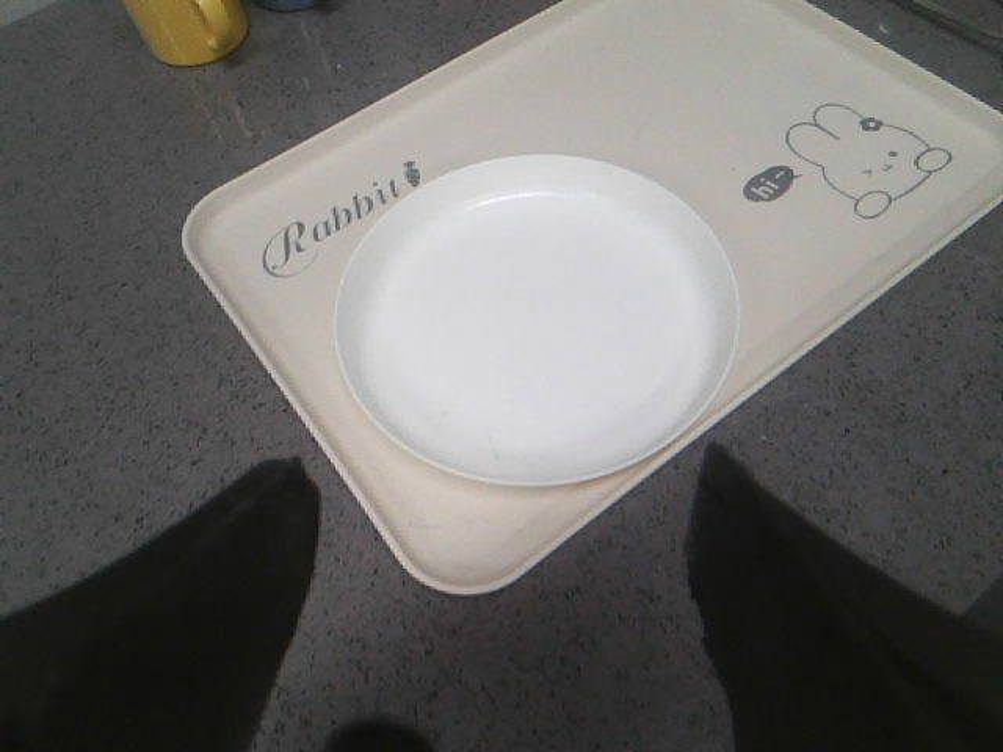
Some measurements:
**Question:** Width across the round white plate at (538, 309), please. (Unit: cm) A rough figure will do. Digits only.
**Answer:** 18

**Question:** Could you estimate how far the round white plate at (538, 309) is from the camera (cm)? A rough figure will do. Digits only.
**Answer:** 37

